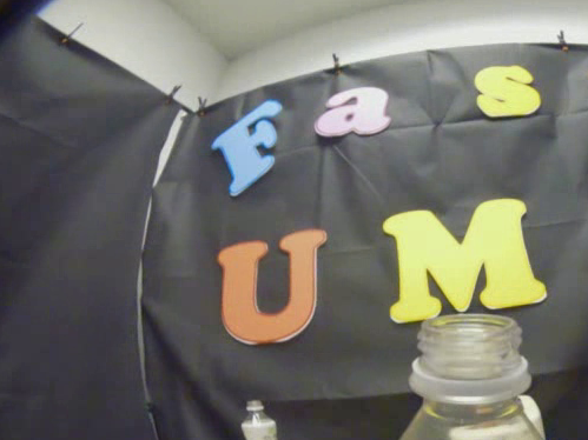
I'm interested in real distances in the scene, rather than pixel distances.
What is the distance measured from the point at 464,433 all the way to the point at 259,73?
1.67 meters

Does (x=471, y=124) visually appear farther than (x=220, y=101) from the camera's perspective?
No

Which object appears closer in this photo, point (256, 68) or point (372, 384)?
point (372, 384)

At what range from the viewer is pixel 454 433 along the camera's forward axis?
7.5cm

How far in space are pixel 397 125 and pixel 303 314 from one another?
0.62 m

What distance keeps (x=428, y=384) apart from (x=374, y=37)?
1.58m

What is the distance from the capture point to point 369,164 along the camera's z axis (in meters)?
0.97

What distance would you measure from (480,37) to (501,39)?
78 mm

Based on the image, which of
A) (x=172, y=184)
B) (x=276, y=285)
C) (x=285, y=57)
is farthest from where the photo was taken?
(x=285, y=57)

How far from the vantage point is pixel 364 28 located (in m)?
1.45

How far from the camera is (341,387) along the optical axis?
712mm

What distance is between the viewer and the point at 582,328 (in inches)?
21.14

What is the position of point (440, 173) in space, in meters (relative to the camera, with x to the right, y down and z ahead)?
(0.342, -0.136, 0.872)

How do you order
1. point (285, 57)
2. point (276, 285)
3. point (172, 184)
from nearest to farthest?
1. point (276, 285)
2. point (172, 184)
3. point (285, 57)

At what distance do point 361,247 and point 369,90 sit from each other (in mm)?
610

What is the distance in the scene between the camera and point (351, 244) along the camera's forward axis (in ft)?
2.86

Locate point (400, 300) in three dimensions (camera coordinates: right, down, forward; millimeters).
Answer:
(220, 193, 752)

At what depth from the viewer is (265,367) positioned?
81.4cm

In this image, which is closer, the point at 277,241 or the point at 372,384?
the point at 372,384

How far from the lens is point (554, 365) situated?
532 millimetres

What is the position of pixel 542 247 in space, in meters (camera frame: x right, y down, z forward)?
(0.509, 0.052, 0.665)

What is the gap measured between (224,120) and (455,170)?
865mm

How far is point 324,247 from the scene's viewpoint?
0.90 meters
